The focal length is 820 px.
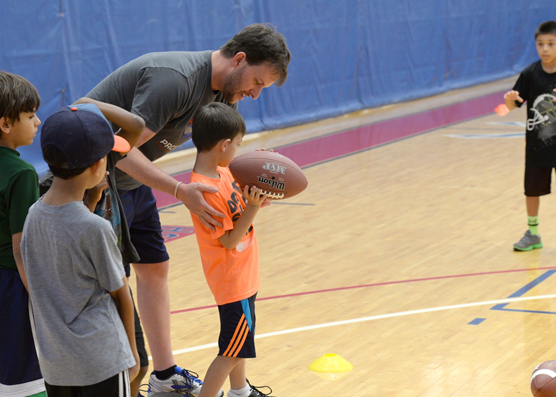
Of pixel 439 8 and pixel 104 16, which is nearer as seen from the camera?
pixel 104 16

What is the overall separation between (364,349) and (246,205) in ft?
4.32

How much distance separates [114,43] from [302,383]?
641 centimetres

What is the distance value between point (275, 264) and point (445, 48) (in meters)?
11.1

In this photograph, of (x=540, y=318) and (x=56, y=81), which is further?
(x=56, y=81)

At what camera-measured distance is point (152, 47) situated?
9.64 metres

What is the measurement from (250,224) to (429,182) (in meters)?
5.29

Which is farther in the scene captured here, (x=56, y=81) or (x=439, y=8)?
(x=439, y=8)

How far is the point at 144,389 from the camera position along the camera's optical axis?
3.53m

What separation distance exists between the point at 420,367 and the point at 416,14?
1182cm

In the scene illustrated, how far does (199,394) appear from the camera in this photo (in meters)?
3.01

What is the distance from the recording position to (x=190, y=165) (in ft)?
30.7

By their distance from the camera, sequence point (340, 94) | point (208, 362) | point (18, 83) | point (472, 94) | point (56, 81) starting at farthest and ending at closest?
point (472, 94)
point (340, 94)
point (56, 81)
point (208, 362)
point (18, 83)

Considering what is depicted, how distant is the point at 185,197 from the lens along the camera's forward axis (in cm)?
284

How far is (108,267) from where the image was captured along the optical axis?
82.0 inches

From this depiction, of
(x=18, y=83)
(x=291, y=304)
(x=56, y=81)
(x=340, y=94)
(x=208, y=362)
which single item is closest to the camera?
(x=18, y=83)

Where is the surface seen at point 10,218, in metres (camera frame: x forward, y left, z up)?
(2.37, 0.78, -0.06)

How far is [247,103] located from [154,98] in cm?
838

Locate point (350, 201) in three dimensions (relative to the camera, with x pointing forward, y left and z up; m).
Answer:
(7.34, -0.65, -0.03)

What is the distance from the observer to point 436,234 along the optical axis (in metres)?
6.12

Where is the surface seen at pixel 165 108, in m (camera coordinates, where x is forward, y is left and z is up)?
(2.91, 0.40, 0.32)

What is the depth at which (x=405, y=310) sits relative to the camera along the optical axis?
4463 millimetres

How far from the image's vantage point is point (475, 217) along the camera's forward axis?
21.5 feet
